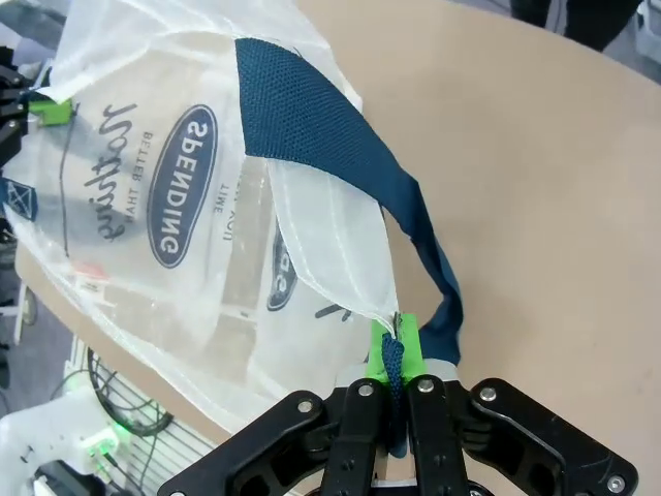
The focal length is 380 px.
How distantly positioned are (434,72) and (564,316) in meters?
0.291

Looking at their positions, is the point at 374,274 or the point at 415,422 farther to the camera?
the point at 374,274

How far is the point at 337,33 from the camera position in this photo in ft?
1.354

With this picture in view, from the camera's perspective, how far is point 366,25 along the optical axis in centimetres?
40.3

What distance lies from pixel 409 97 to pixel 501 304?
23.7 centimetres

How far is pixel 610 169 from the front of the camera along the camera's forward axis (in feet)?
0.995

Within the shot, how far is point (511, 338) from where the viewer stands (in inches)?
12.72

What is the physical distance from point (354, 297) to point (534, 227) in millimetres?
277

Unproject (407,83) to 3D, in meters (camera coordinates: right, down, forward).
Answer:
(0.092, -0.195, 0.381)

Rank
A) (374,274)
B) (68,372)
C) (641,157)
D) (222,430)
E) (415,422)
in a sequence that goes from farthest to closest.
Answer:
(68,372) → (222,430) → (641,157) → (374,274) → (415,422)

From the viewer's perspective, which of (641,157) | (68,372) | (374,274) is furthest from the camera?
(68,372)

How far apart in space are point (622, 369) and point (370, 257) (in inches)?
13.30

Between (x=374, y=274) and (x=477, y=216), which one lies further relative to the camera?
(x=477, y=216)

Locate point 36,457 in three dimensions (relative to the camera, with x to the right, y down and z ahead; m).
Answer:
(-0.548, 0.376, 0.487)

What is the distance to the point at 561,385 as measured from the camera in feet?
0.990

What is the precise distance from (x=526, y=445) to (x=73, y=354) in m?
0.925

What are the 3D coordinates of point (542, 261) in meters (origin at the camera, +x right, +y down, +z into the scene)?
(0.209, 0.003, 0.321)

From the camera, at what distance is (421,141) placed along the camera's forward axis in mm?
370

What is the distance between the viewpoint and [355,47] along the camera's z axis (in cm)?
40.5

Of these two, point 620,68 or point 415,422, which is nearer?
point 415,422

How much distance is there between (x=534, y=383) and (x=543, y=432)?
0.289 metres

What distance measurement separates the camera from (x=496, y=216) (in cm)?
33.9

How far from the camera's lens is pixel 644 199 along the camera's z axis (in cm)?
28.8
